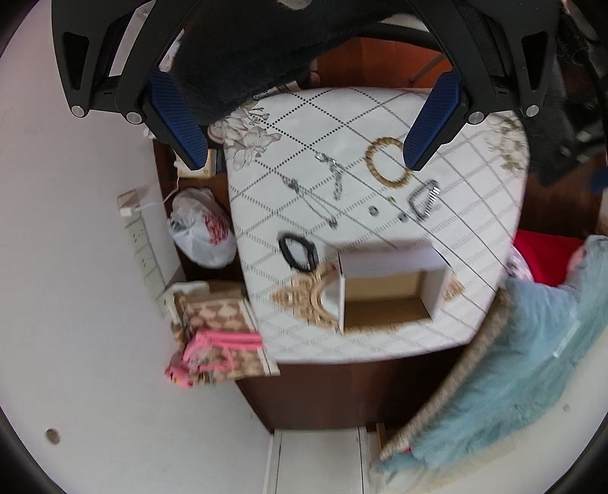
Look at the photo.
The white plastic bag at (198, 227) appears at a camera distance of 26.9 inches.
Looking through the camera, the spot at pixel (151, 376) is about 21.4 inches away.
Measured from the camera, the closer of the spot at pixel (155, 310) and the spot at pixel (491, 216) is the spot at pixel (491, 216).
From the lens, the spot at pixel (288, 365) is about 49.2 inches away.
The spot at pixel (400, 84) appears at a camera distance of 24.6 inches.
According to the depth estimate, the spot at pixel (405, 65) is 23.3 inches from the camera.
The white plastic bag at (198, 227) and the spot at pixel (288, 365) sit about 39.7 inches from each other.
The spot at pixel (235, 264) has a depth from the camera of 36.1 inches.
